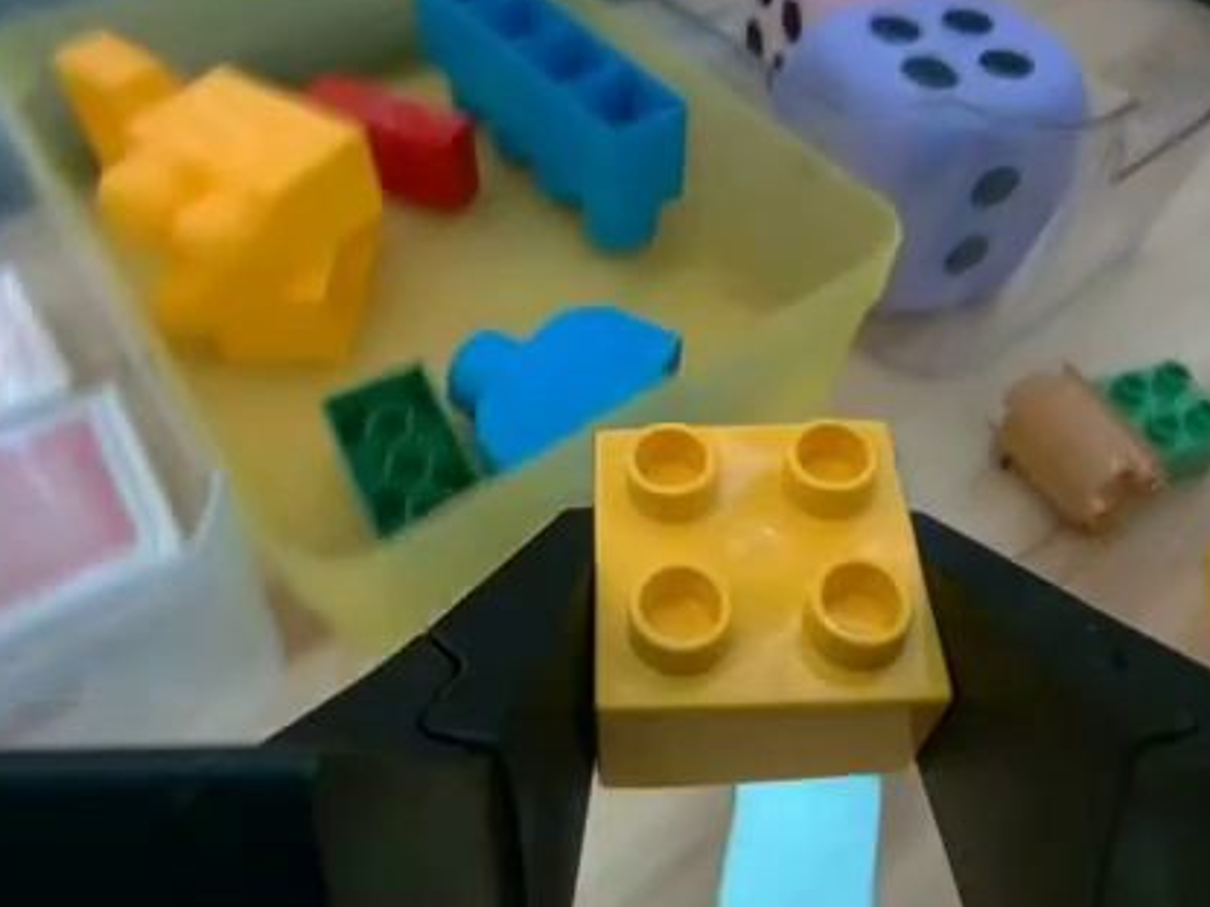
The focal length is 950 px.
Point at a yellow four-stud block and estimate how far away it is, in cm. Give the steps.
Pixel: (756, 590)
Edges: (767, 428), (774, 778)
Size in pixels = √((774 − 767)² + (778 − 428)²) = 350 px
Physical size ≈ 3.5 cm
Distance = focal length × physical size ÷ size in pixels = 950 × 3.5 ÷ 350 = 9.5 cm
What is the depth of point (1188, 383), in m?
0.290
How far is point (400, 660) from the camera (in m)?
0.070
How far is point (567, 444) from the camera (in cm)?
22.1
